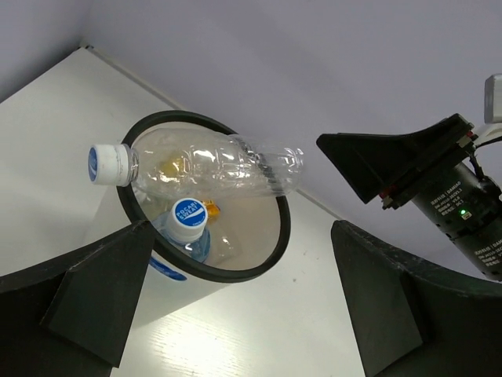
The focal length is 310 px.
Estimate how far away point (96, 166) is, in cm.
20.9
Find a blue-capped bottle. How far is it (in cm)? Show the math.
Position in the image: (182, 225)
Edge pixels: (174, 245), (207, 212)
Span in pixels = √((207 - 174)² + (245 - 212)²) = 47 px
Real span ≈ 3.9 cm
Distance = focal length × real span / span in pixels = 310 × 3.9 / 47 = 25.7 cm
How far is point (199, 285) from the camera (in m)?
0.27
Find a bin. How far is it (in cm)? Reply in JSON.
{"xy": [259, 221], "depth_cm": 37.2}
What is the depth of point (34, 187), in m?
0.43
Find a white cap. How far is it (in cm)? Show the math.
Position in the image: (108, 160)
Edge pixels: (88, 165), (129, 165)
Span in pixels = 129 - 88 = 41 px
Real span ≈ 2.8 cm
Distance = focal length × real span / span in pixels = 310 × 2.8 / 41 = 21.2 cm
